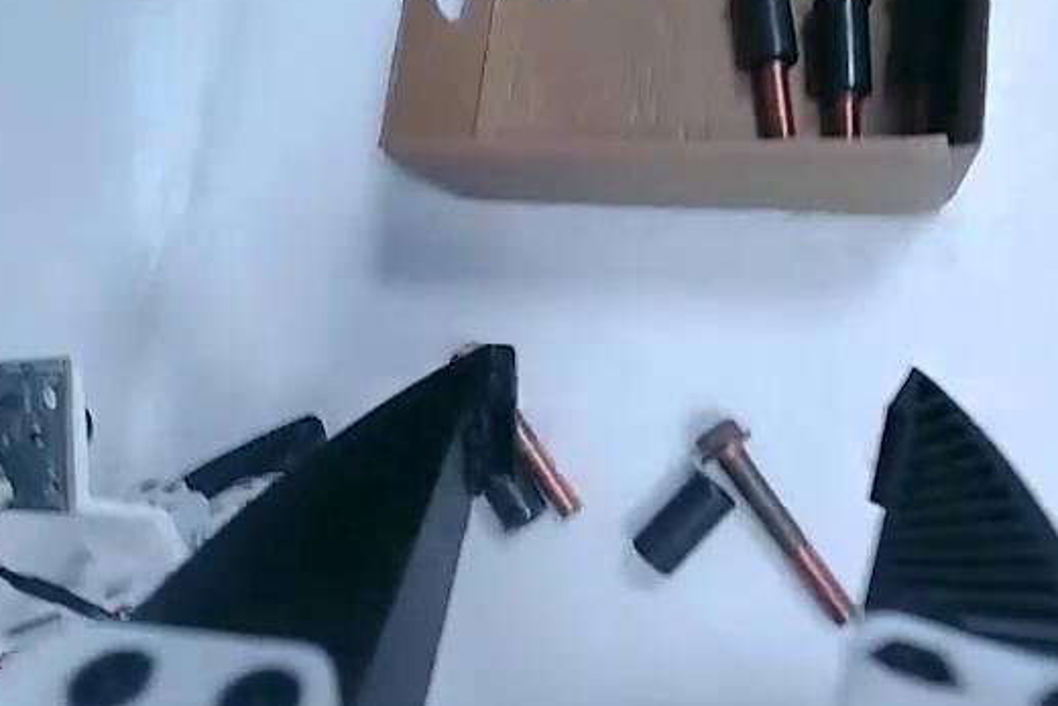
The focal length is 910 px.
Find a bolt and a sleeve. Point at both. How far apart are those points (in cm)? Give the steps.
Bolt: at (776, 527), depth ~ 29.6 cm
Sleeve: at (674, 527), depth ~ 30.4 cm
Difference in the image plane ~ 3.2 cm
Depth difference = 30.4 - 29.6 = 0.8 cm
Distance = sqrt(difference in the image plane**2 + depth difference**2) = sqrt(3.2**2 + 0.8**2) = 3.3 cm
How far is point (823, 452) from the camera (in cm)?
30.5
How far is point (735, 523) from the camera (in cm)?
30.9
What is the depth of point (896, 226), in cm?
31.5
